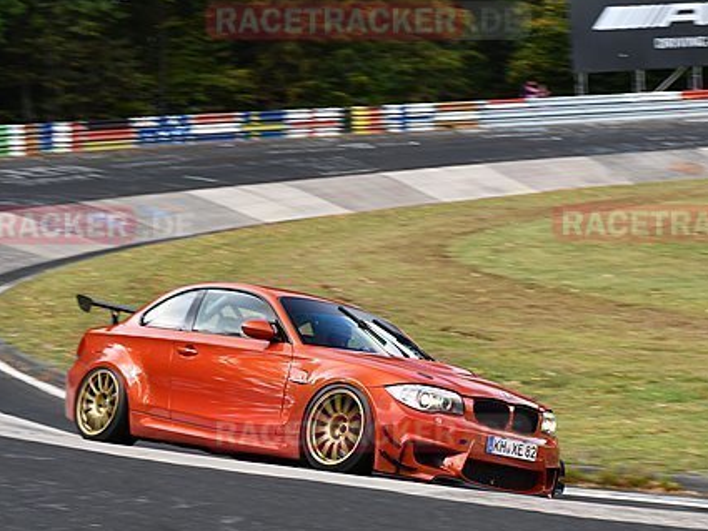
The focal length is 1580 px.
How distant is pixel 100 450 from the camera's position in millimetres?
10644

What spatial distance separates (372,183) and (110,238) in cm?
873

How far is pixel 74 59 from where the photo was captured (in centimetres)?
5355

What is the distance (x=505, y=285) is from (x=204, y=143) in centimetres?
2210

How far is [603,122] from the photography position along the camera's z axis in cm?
4920

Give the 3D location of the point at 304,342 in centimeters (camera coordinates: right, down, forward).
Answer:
(-37, 56, 1158)

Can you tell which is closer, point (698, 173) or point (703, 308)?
point (703, 308)

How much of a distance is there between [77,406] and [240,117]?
1356 inches

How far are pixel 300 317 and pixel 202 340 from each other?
2.55 ft

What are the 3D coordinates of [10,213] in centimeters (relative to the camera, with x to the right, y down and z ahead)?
(-687, -103, 3180)

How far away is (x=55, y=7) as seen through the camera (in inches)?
2037

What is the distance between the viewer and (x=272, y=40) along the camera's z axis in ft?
188

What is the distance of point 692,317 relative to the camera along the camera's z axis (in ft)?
70.5

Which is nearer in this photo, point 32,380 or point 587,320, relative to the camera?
point 32,380

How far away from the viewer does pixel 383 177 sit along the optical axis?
126 ft

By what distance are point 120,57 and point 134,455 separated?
151ft

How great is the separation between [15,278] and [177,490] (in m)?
18.0

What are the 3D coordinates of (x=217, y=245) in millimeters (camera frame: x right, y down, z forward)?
(-2576, -377, 29890)

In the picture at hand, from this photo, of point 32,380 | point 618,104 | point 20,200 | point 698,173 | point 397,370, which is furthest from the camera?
point 618,104

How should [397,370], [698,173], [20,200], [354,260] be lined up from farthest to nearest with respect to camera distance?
[698,173] > [20,200] > [354,260] > [397,370]

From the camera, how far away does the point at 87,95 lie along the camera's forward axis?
54.7m

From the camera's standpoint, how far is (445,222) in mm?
33012

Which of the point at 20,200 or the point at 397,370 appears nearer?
the point at 397,370
